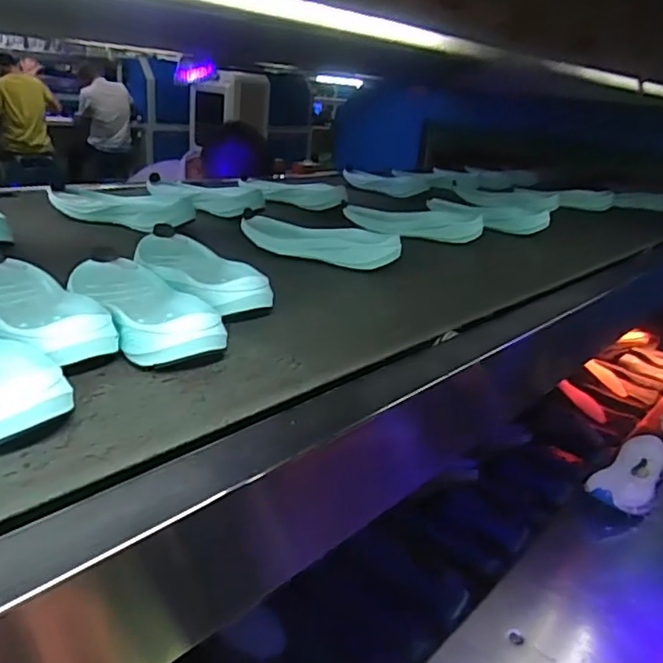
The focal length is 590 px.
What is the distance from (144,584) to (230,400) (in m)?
0.361

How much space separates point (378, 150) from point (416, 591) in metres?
1.402

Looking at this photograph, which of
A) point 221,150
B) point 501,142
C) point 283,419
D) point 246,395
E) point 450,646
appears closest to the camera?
point 283,419

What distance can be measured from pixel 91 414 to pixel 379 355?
0.733 feet

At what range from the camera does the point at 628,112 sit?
1355 mm

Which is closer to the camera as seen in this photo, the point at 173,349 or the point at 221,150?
the point at 173,349

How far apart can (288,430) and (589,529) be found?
0.909 metres

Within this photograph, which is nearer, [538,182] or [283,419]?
[283,419]

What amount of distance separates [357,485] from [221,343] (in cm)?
43.9

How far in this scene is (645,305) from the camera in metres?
1.457

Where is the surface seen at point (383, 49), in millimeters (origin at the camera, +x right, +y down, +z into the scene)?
(145, -784, 1630)

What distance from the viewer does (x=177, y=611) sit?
65.1 cm

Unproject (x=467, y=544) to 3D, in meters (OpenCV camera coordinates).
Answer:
(0.213, 0.333, 0.917)

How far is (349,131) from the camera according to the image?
1.921 meters

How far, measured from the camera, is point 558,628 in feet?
2.579

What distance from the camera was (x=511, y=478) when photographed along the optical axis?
1.162 metres

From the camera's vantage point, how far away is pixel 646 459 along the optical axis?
1.124 metres

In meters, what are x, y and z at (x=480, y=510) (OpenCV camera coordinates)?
(0.244, 0.294, 0.962)

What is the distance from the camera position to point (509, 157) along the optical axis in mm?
1694

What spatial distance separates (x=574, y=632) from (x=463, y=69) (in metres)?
1.345

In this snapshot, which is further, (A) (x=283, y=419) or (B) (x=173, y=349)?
(B) (x=173, y=349)

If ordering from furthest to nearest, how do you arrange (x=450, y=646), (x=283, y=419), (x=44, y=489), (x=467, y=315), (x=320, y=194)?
(x=320, y=194) > (x=450, y=646) > (x=467, y=315) > (x=283, y=419) > (x=44, y=489)

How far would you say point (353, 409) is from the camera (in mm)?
390
